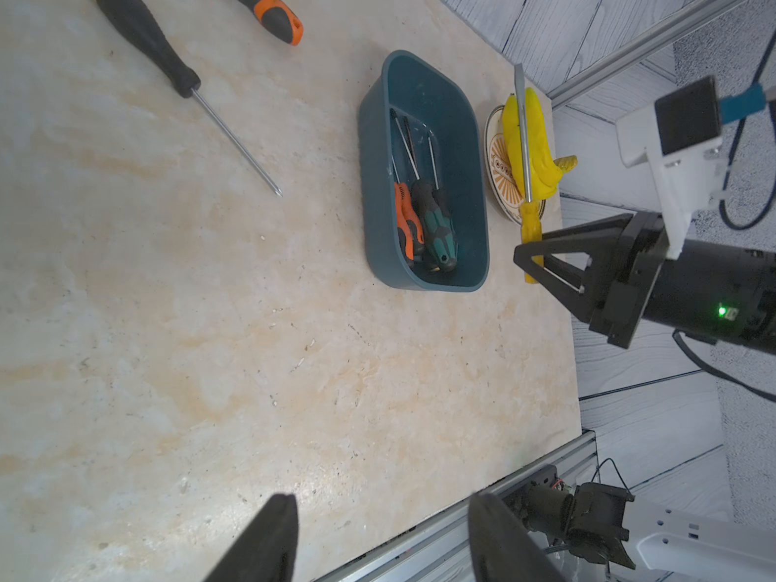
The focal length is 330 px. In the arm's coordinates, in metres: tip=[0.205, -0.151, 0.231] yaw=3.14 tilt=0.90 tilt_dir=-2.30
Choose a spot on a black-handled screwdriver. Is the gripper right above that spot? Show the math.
Black-handled screwdriver: at (133, 21)
Going straight down, the gripper lands at: (196, 418)
Gap right in the image ~ -0.065 m
Gap up in the image ~ 0.273 m
Image right, in the arm's axes = (cos(yaw), sin(yaw)) = (cos(3.14), sin(3.14)) = (-1.000, 0.002)
Image up, in the arm's axes = (-sin(yaw), cos(yaw)) = (-0.002, -1.000)
Move = gap right * image right + gap up * image up = -0.065 * (-1.000, 0.002) + 0.273 * (-0.002, -1.000) = (0.064, -0.273) m
Goal = tip + move = (0.205, -0.151) + (0.064, -0.273) = (0.269, -0.424) m
Length of the move = sqrt(0.064**2 + (-0.273)**2) = 0.280 m
Lined up (within 0.02 m)? 0.280 >= 0.02, so no
